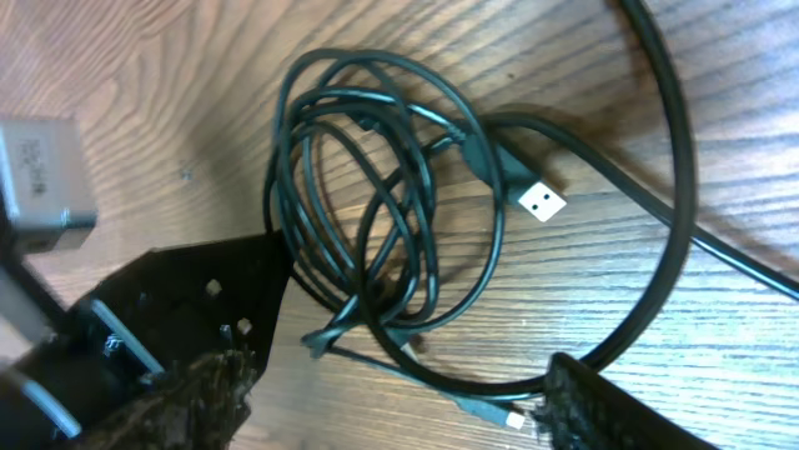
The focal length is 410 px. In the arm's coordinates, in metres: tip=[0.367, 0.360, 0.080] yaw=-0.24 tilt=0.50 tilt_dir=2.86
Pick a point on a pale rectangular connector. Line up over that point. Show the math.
Pale rectangular connector: at (542, 200)
Spot straight below the gripper: (494, 242)
Offset right in the picture ~ 0.014 m
Offset up in the picture ~ 0.019 m
Picture right, in the arm's axes = (cos(yaw), sin(yaw)) = (cos(-0.24), sin(-0.24)) = (0.971, -0.238)
Picture up, in the arm's axes = (-sin(yaw), cos(yaw)) = (0.238, 0.971)
Move = offset right * picture right + offset up * picture up = 0.014 * (0.971, -0.238) + 0.019 * (0.238, 0.971) = (0.018, 0.015) m
Target = tip + move = (0.367, 0.360) + (0.018, 0.015) = (0.385, 0.375) m
Distance to move = sqrt(0.018**2 + 0.015**2) = 0.023 m
Lined up before moving (within 0.02 m)? 0.023 >= 0.02, so no
